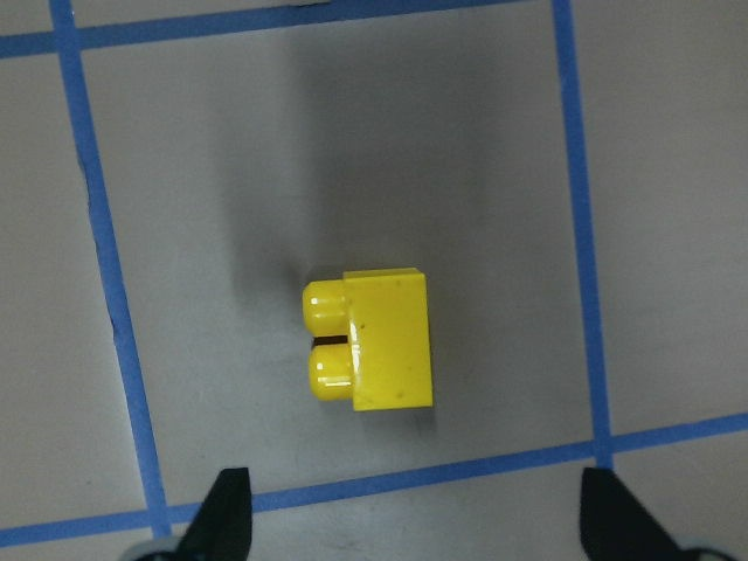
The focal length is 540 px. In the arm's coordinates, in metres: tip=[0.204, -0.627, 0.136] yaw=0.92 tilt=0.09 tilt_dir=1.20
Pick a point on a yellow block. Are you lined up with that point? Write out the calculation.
Yellow block: at (380, 368)
Where the gripper would land: (388, 390)
Error right in the picture ≈ -0.003 m
Error up in the picture ≈ 0.011 m
Picture right, in the arm's axes = (cos(yaw), sin(yaw)) = (cos(0.92), sin(0.92)) = (0.606, 0.796)
Picture up, in the arm's axes = (-sin(yaw), cos(yaw)) = (-0.796, 0.606)
Move = error right × picture right + error up × picture up = -0.003 × (0.606, 0.796) + 0.011 × (-0.796, 0.606) = (-0.011, 0.004) m
New position = tip + move = (0.204, -0.627) + (-0.011, 0.004) = (0.193, -0.623) m
Length of the move = √((-0.011)² + 0.004²) = 0.012 m
Lined up (within 0.02 m)? 0.012 < 0.02, so yes
